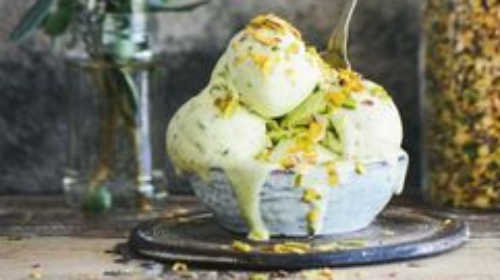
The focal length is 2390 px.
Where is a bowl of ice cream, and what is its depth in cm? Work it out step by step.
Pixel: (287, 140)
Edge pixels: (191, 98), (401, 187)
Apparent size = √((401 - 191)² + (187 - 98)²) = 228 px
Actual size ≈ 13.1 cm
Distance = focal length × actual size / apparent size = 2390 × 13.1 / 228 = 137.3 cm
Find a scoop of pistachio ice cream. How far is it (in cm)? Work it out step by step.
Pixel: (270, 67)
Edge pixels: (243, 30), (297, 104)
Apparent size = √((297 - 243)² + (104 - 30)²) = 92 px
Actual size ≈ 5.3 cm
Distance = focal length × actual size / apparent size = 2390 × 5.3 / 92 = 137.7 cm
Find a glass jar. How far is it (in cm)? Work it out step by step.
Pixel: (115, 115)
Edge pixels: (115, 15), (115, 206)
Apparent size = 206 - 15 = 191 px
Actual size ≈ 12.6 cm
Distance = focal length × actual size / apparent size = 2390 × 12.6 / 191 = 157.7 cm
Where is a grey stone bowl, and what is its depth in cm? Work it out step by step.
Pixel: (295, 210)
Edge pixels: (206, 206), (401, 189)
Apparent size = √((401 - 206)² + (206 - 189)²) = 196 px
Actual size ≈ 11.1 cm
Distance = focal length × actual size / apparent size = 2390 × 11.1 / 196 = 135.4 cm
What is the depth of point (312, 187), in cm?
134.5
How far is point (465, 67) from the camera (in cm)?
154.5
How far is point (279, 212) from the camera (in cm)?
135.7
